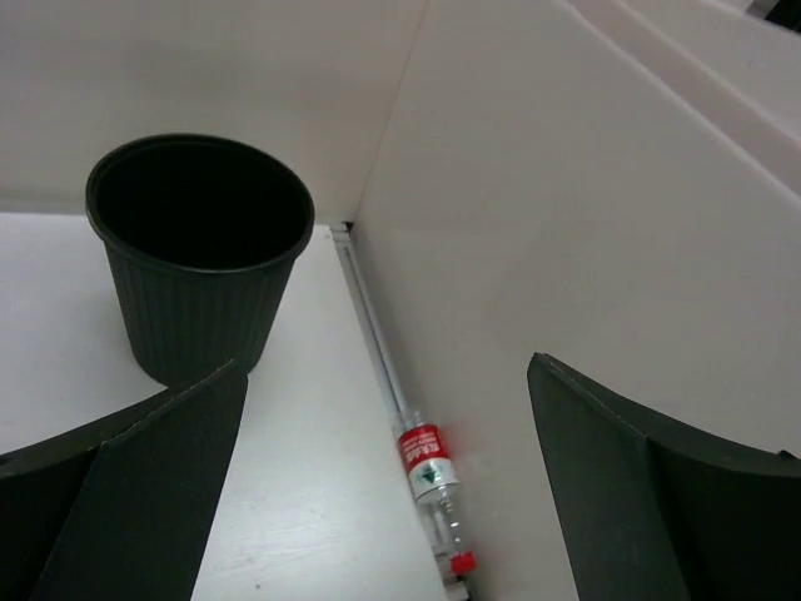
Operator: bigger irl: the black bin @ x=204, y=222 or the label?
[a] the black bin
[b] the label
Robot: [a] the black bin
Operator: Horizontally in the image, is the label on the left or the right of the black bin @ x=204, y=222?
[a] left
[b] right
Robot: [b] right
